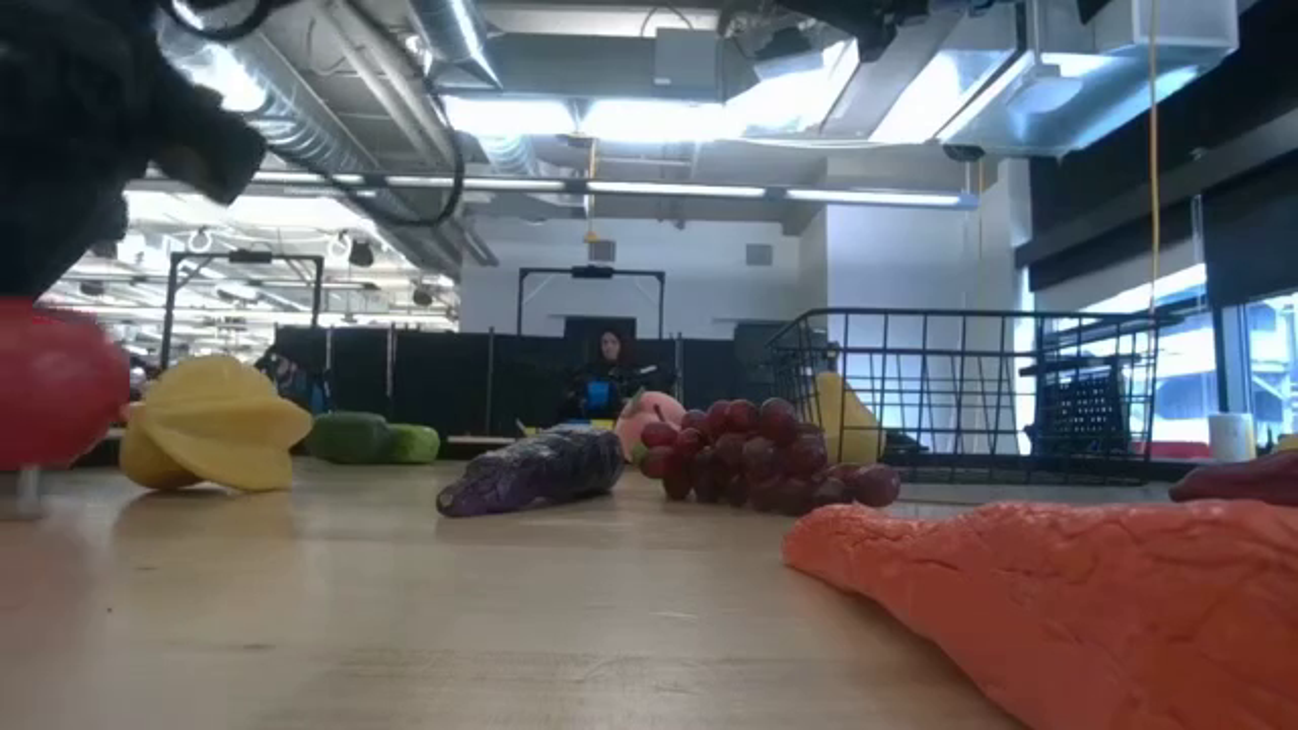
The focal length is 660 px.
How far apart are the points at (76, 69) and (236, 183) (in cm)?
9.1
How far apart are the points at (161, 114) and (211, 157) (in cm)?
2.9
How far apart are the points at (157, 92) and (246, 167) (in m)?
0.049
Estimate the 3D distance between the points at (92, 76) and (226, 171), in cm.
6.6
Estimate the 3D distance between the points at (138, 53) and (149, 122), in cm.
8.6
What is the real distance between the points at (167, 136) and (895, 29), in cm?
47.9
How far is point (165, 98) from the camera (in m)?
0.333
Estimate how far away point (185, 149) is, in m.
0.353
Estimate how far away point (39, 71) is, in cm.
30.1
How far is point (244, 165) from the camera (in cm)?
35.6
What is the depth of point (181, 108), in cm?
33.8
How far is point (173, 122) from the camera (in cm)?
33.5
